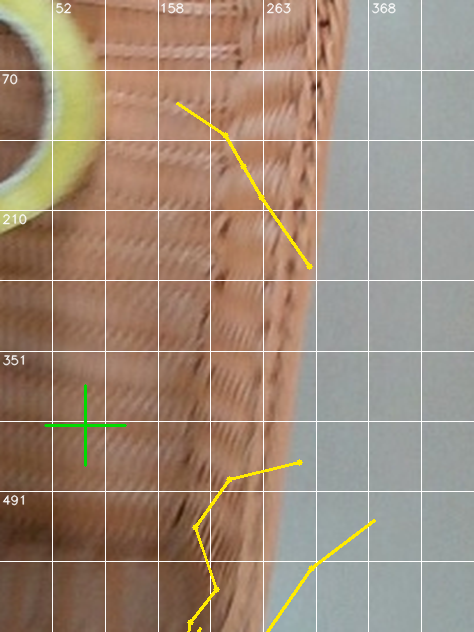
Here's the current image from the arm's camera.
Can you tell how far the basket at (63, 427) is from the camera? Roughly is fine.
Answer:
0.42 m
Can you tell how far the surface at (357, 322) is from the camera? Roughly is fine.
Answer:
0.42 m
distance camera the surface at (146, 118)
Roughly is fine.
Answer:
0.40 m
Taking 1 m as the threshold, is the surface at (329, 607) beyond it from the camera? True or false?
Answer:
False
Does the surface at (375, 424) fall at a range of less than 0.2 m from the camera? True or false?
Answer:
False
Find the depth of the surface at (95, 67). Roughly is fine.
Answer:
0.39 m
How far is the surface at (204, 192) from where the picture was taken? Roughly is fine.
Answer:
0.41 m
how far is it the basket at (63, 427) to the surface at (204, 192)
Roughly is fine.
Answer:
0.13 m
